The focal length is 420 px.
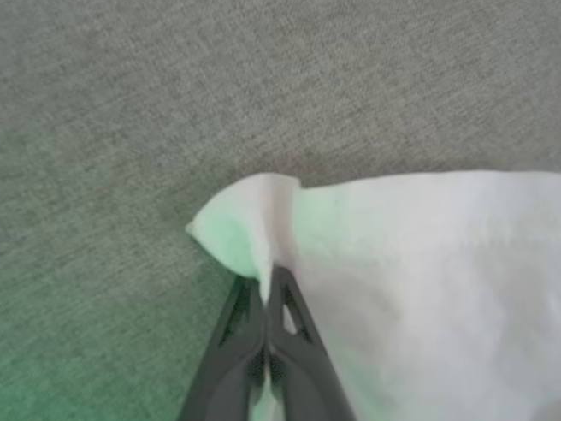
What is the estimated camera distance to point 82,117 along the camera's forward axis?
105mm

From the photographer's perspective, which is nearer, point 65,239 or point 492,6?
point 65,239

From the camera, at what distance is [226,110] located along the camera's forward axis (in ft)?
0.374

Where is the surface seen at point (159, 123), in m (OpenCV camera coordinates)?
(-0.032, -0.023, 0.109)

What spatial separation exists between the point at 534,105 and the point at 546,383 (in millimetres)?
89

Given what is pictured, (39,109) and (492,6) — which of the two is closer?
(39,109)

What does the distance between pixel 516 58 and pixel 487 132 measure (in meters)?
0.031

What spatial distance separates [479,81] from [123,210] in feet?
0.385

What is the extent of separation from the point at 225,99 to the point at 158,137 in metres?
0.021

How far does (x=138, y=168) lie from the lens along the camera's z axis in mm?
107

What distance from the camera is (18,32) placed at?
103 millimetres

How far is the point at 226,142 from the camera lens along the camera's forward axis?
0.370 feet

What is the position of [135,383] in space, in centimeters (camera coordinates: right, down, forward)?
(-3.5, 4.2, 10.1)

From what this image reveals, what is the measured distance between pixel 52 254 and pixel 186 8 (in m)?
0.074

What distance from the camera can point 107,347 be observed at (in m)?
0.100

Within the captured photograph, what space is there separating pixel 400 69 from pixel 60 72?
3.82 inches

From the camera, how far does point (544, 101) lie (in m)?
0.143

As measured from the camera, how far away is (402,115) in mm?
127

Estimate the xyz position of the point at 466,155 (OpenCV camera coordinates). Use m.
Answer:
(0.058, -0.017, 0.131)

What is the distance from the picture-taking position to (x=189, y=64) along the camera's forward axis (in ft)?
0.371

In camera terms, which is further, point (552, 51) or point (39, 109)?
point (552, 51)
